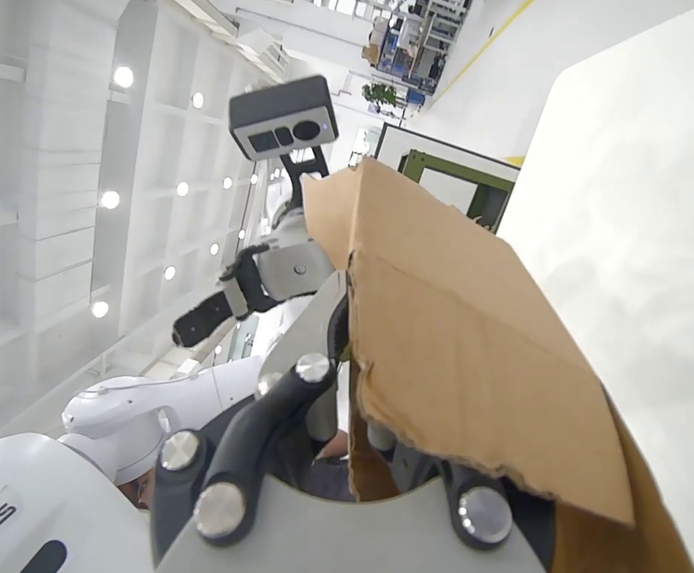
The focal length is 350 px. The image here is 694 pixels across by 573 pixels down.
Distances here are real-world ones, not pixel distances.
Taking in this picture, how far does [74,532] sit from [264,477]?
38.7 cm

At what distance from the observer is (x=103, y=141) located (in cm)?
434.8

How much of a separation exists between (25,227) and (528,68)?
5.110 m

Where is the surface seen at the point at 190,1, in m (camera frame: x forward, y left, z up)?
(3.884, 1.881, 3.396)

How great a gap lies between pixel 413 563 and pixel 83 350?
19.338 ft

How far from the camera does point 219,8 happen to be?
4518 mm

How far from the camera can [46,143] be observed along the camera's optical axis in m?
3.598

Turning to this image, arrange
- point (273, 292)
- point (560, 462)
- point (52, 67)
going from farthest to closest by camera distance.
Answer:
point (52, 67), point (273, 292), point (560, 462)

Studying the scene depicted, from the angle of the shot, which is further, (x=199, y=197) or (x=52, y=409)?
(x=199, y=197)

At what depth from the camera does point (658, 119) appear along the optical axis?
0.300 meters

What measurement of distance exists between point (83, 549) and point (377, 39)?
6.029 meters

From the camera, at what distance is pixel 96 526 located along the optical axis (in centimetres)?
33.2

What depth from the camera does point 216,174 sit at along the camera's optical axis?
20.263 ft

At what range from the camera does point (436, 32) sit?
14.087 feet

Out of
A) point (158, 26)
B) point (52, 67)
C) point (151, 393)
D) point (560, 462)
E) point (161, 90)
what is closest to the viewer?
point (560, 462)

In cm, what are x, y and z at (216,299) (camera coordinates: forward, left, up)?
(21.7, 7.9, -0.7)

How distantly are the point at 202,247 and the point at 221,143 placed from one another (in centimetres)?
187.0

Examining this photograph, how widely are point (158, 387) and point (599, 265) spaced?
0.573m

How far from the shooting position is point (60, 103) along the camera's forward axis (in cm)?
355.1

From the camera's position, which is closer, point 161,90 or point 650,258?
point 650,258

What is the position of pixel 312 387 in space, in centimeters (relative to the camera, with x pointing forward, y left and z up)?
(7.9, 0.8, -2.2)

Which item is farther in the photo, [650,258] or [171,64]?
[171,64]

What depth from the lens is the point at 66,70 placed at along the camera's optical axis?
3447 millimetres
